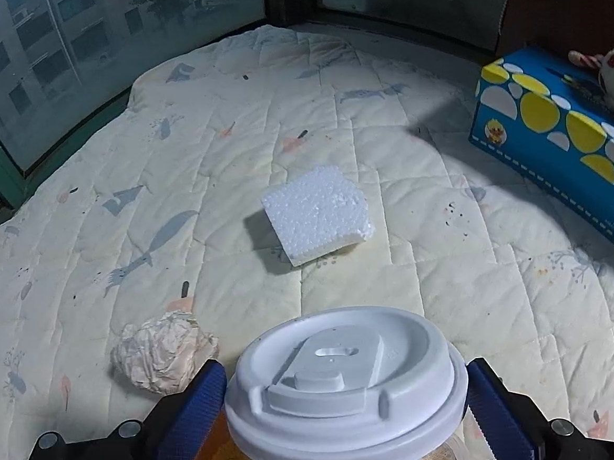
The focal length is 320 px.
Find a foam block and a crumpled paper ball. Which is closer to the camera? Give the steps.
Foam block: at (316, 214), depth ~ 20.9 cm
Crumpled paper ball: at (163, 355), depth ~ 13.9 cm
Compare the depths: 13.9 < 20.9
Closer to the camera: crumpled paper ball
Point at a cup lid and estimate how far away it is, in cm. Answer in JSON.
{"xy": [345, 391], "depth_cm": 8.8}
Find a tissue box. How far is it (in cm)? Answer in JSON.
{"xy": [585, 153], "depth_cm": 18.7}
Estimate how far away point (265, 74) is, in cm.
36.9
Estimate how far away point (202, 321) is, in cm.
20.1
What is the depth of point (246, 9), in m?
0.459
